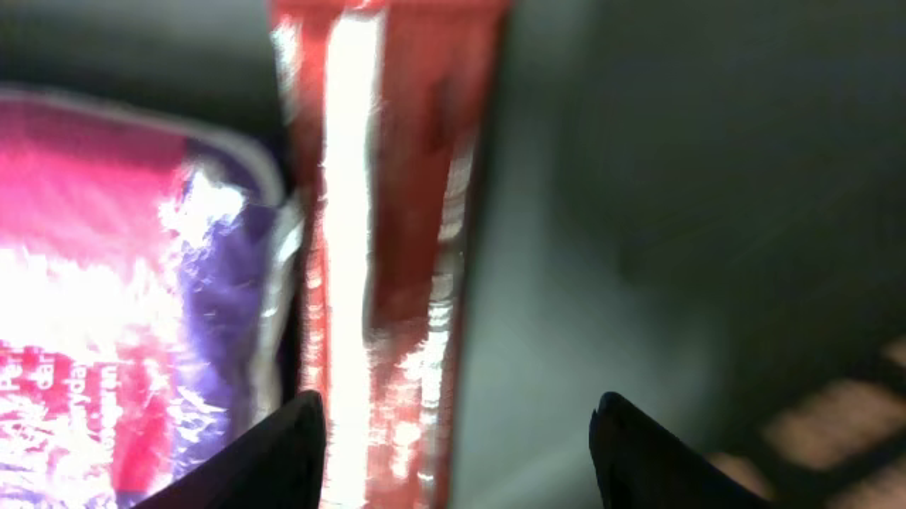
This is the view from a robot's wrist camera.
**Lateral offset, tool tip to the red packet near column 385, row 62? Measure in metres. Format: JSON Use signs: + is right.**
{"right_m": -0.015}

**Up or down, in the image from the gripper's camera, to point the fingers at the red packet near column 385, row 62? Format: JSON**
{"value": "up"}

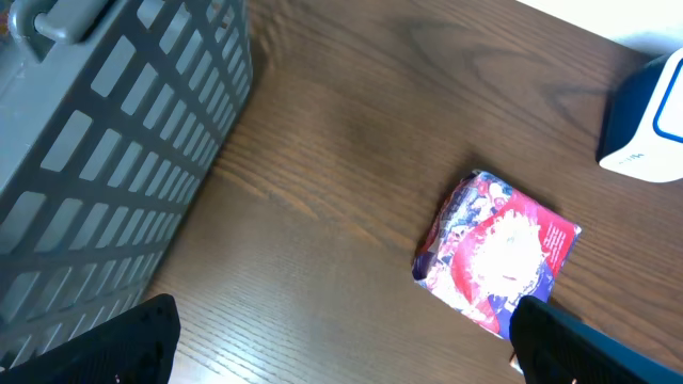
**Lateral offset, tool tip to the red-purple packet near column 494, row 252? Measure in metres. Format: JSON Positive means right.**
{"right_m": 0.141}

